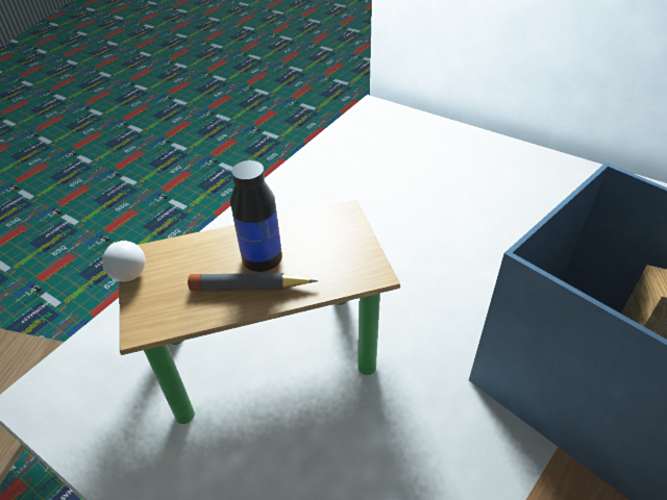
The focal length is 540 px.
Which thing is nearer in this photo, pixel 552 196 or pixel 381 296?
pixel 381 296

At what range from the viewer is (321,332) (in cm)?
71.9

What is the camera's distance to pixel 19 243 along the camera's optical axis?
7.033ft

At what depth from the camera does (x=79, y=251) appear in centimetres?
210.0

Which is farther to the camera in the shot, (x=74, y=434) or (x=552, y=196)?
(x=552, y=196)

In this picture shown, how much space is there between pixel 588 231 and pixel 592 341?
0.721 ft

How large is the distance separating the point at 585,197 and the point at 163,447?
549 mm

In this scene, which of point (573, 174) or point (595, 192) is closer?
point (595, 192)

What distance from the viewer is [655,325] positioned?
555mm

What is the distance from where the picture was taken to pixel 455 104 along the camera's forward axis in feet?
3.61

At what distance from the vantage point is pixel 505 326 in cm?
56.0

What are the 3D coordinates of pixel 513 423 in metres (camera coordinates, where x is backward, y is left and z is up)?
(-0.622, -0.206, -0.199)

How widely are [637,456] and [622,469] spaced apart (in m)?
0.03

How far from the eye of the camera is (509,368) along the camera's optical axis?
1.942ft

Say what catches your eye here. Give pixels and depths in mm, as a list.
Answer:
- bottle [255, 218]: 525 mm
- ball [123, 260]: 543 mm
- marker [245, 281]: 547 mm

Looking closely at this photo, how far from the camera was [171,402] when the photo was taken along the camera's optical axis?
0.59 meters

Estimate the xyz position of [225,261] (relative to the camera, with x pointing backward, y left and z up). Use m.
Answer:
(-0.589, 0.119, -0.013)

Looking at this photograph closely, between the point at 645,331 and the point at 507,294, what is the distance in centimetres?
12.6
